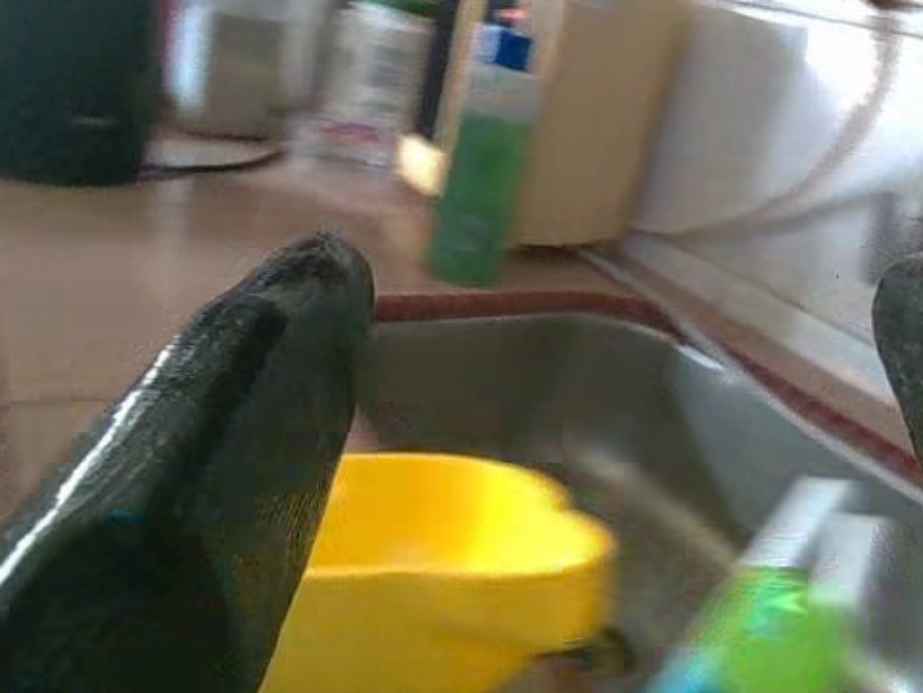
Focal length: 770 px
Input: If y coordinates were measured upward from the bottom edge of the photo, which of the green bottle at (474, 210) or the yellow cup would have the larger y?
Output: the green bottle
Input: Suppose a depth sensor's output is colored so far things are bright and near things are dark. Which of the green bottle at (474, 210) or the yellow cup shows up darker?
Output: the yellow cup
